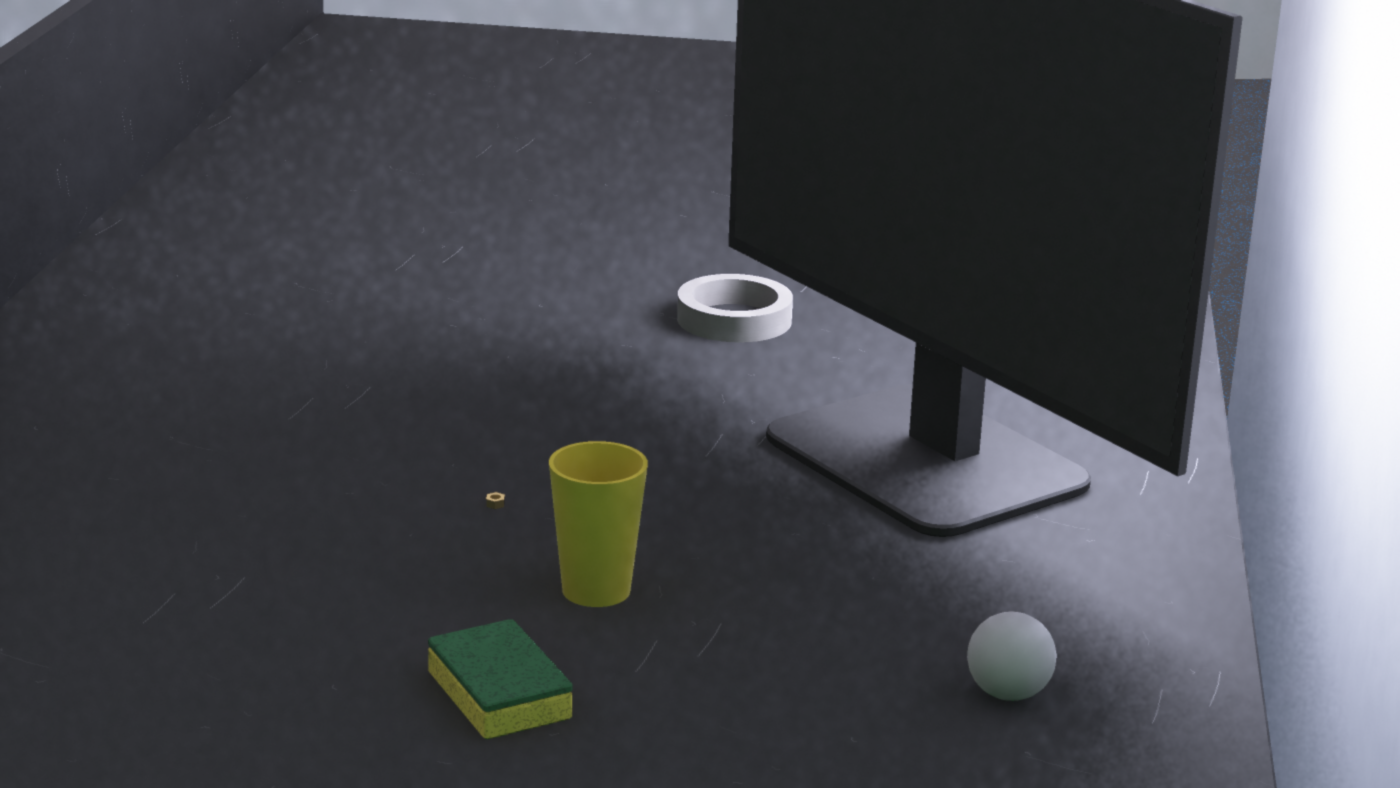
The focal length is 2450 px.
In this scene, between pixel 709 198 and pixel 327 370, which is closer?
pixel 327 370

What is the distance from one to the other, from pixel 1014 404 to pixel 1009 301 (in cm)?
24.8

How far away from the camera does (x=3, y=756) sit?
4.860 feet

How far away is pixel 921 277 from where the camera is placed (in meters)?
1.849

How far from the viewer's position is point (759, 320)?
6.905 ft

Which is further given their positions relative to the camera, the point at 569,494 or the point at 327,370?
the point at 327,370

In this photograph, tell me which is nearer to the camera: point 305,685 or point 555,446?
point 305,685

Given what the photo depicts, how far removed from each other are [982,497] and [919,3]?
367 mm

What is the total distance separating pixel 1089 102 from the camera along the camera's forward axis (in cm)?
166.1

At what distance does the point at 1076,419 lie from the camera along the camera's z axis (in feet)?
5.713

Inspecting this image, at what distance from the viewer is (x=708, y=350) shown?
6.858 ft

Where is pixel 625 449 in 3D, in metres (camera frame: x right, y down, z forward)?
(-0.051, 0.038, 1.678)

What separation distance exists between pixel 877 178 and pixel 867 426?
202mm

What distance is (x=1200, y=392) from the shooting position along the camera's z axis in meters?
2.041

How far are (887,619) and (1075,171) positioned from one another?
0.334 m

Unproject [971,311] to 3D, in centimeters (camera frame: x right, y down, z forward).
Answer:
(20.1, -6.1, 181.0)

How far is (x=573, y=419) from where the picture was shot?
195.3 centimetres
